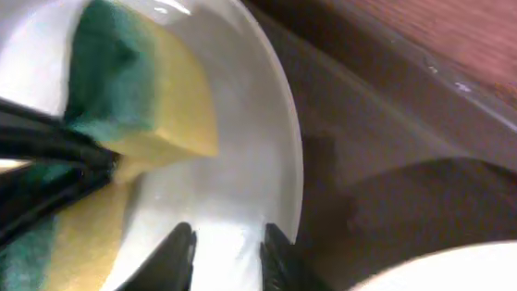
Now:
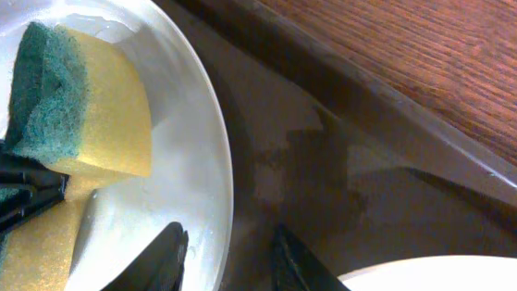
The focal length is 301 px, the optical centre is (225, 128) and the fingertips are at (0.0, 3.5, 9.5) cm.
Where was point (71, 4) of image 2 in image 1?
out of view
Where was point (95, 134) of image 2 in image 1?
[170, 108]
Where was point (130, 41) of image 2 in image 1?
[182, 24]
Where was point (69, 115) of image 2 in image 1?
[145, 87]
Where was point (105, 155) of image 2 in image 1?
[178, 129]
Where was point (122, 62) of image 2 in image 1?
[180, 43]
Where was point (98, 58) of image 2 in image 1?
[161, 35]
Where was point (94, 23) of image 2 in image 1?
[144, 3]
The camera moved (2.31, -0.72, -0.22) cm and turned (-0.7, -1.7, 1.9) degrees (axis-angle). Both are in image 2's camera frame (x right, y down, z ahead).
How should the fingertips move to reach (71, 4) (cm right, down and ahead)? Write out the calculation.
Match in image 1: out of view, so can't triangulate
Depth by eye ≈ 14.1 cm
Right of the camera = (x − centre x) × depth ÷ focal length = (71 − 225) × 14.1 ÷ 301 = -7.2 cm
Down from the camera = (y − centre y) × depth ÷ focal length = (4 − 128) × 14.1 ÷ 301 = -5.8 cm
From the fingertips = (right, down, depth) − fingertips = (-7.2, -5.8, 14.1) − (0.0, 3.5, 9.5) = (-7.2, -9.3, 4.6) cm
Between the fingers? no
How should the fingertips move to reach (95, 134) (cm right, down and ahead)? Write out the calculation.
Match in image 1: (170, 108)
Lens distortion: small
With the camera's turn undone = (170, 108) rotated by (0.7, 1.7, -1.9) degrees = (178, 106)
Parallax in x = 178 − 95 = 83 px
Pixels from centre = 178 − 225 = -47 px
Depth = (focal length × move right − pixels from centre × move ahead) ÷ parallax = (301 × 2.31 − (-47) × (-0.22)) ÷ 83 = (695.31 − 10.34) ÷ 83 = 684.97 ÷ 83 = 8.3 cm
Right of the camera = (x − centre x) × depth ÷ focal length = (95 − 225) × 8.3 ÷ 301 = -3.6 cm
Down from the camera = (y − centre y) × depth ÷ focal length = (134 − 128) × 8.3 ÷ 301 = 0.2 cm
From the fingertips = (right, down, depth) − fingertips = (-3.6, 0.2, 8.3) − (0.0, 3.5, 9.5) = (-3.6, -3.3, -1.2) cm
Between the fingers? no
